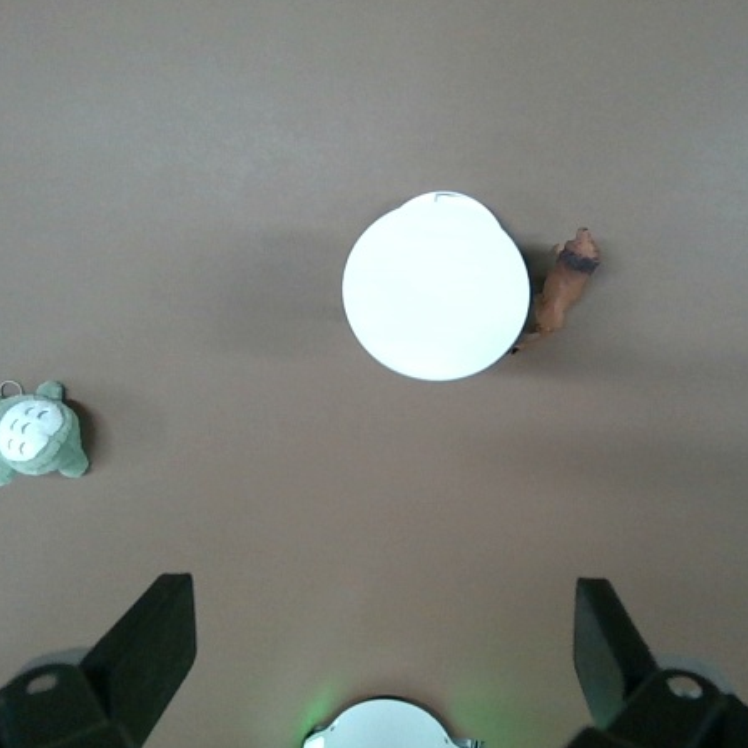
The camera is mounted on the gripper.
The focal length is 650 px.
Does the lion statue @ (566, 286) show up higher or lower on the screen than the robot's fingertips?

higher

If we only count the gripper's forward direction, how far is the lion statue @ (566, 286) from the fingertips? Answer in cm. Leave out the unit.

40.3

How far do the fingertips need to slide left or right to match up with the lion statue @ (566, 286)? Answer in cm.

right 13.1

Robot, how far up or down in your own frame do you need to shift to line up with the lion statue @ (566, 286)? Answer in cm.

up 10.0

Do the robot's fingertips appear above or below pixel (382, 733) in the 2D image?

above

